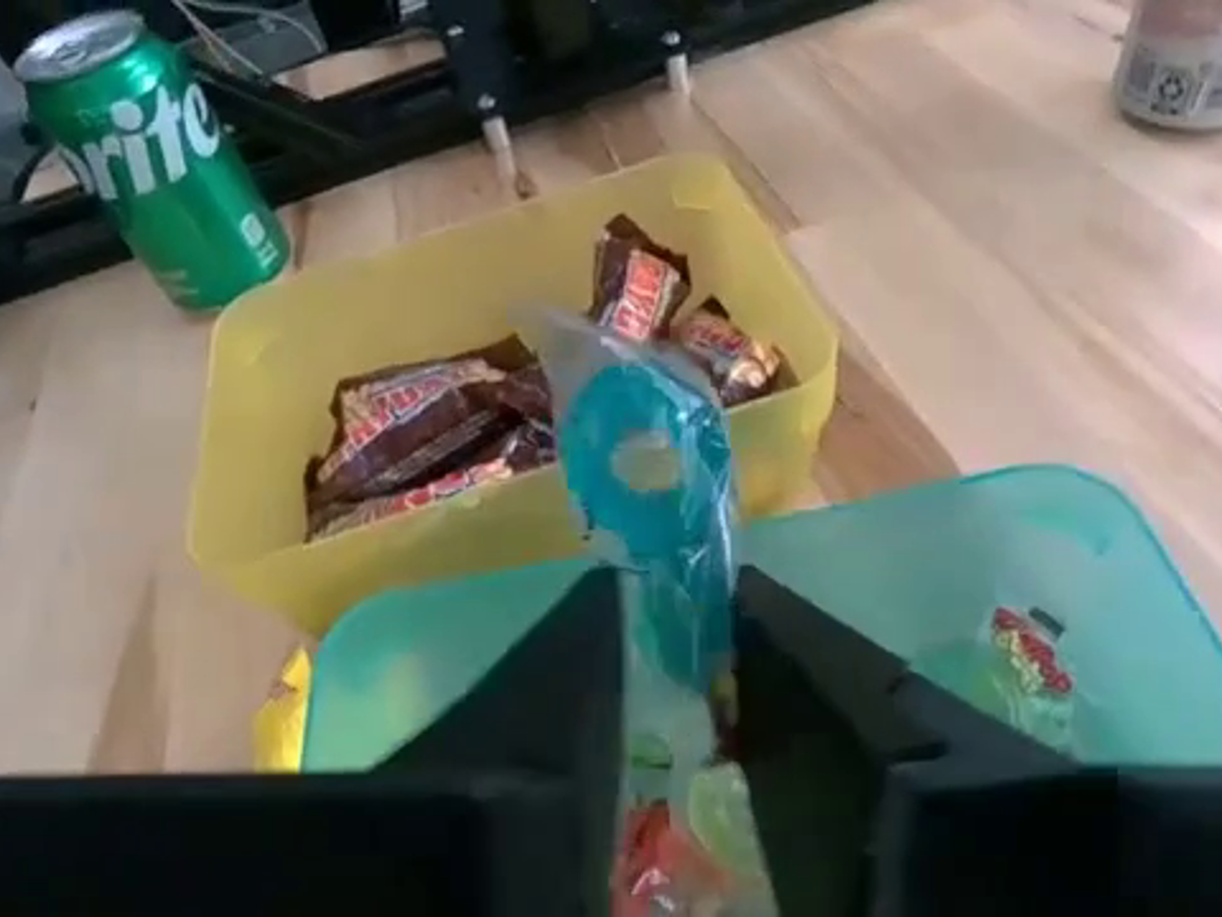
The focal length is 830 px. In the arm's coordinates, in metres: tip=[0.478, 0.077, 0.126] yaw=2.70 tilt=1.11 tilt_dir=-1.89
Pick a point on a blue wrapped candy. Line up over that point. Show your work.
Blue wrapped candy: pixel (647, 472)
Going straight down, the gripper lands at: (683, 598)
Gap right in the image: about -0.002 m
Gap up in the image: about 0.006 m
Image right, in the arm's axes = (cos(yaw), sin(yaw)) = (cos(2.70), sin(2.70)) = (-0.904, 0.427)
Image up, in the arm's axes = (-sin(yaw), cos(yaw)) = (-0.427, -0.904)
Move = gap right * image right + gap up * image up = -0.002 * (-0.904, 0.427) + 0.006 * (-0.427, -0.904) = (-0.001, -0.006) m
Goal = tip + move = (0.478, 0.077) + (-0.001, -0.006) = (0.477, 0.071) m
Length of the move = sqrt((-0.001)^2 + (-0.006)^2) = 0.006 m
Lined up before moving (within 0.02 m)? 0.006 < 0.02, so yes
